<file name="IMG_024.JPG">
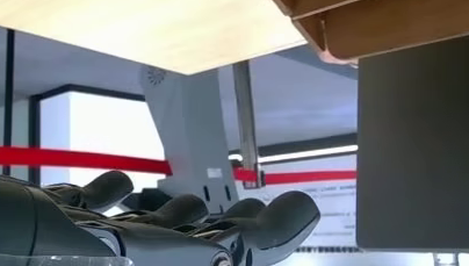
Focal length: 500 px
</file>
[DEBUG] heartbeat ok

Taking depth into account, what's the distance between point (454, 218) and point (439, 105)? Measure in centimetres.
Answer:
6.1 cm.
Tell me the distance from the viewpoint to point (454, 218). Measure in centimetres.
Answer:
25.5 cm.
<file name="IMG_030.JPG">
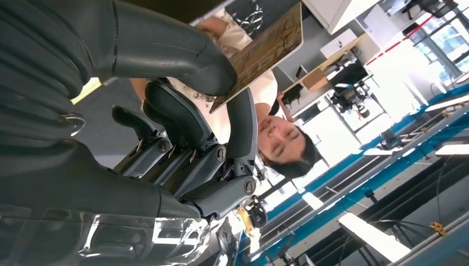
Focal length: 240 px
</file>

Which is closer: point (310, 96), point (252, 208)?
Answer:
Point (252, 208).
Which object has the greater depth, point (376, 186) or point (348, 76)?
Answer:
Point (376, 186).
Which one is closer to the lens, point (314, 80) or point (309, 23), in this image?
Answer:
Point (314, 80).
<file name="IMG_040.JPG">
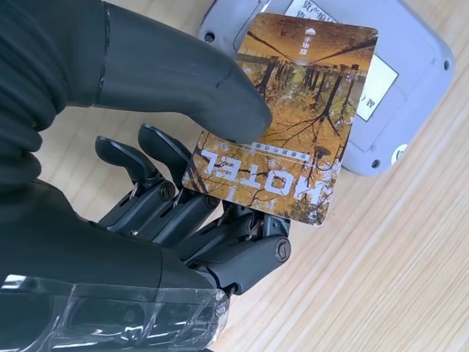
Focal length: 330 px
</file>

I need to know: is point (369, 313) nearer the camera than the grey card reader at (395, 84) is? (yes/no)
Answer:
No.
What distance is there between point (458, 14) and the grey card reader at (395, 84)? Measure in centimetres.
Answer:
8.0 cm.
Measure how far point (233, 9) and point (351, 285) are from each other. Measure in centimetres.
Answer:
18.7 cm.
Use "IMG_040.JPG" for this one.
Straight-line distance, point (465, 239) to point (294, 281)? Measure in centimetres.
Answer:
12.9 cm.
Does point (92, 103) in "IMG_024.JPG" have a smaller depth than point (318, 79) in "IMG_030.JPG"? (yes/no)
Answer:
No.
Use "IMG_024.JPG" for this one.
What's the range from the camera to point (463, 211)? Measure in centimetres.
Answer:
25.4 cm.
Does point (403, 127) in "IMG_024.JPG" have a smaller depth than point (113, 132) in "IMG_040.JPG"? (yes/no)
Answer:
No.
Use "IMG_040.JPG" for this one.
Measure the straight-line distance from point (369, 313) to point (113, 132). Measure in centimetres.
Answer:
21.1 cm.
